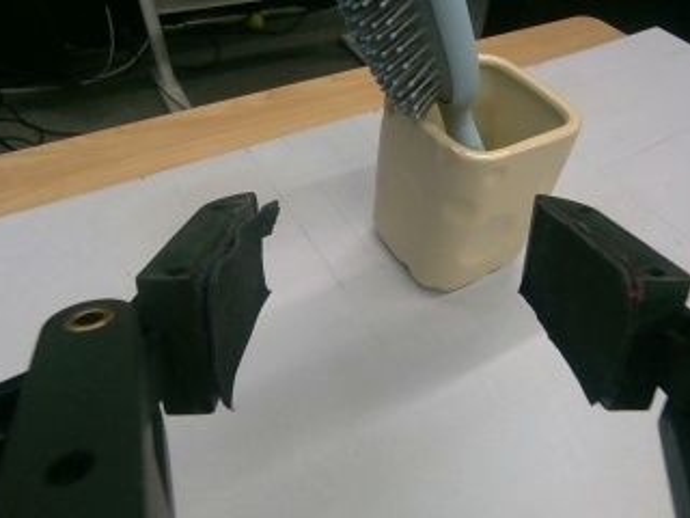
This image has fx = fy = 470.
The depth of pixel column 108, row 210 is 324 mm.
Looking at pixel column 643, row 352 and pixel column 589, row 419, the camera sits closer to pixel column 643, row 352.
The camera sees pixel column 404, row 191 at a depth of 253 mm.
Measured from the camera, pixel column 225, row 48 is 1874 mm away.
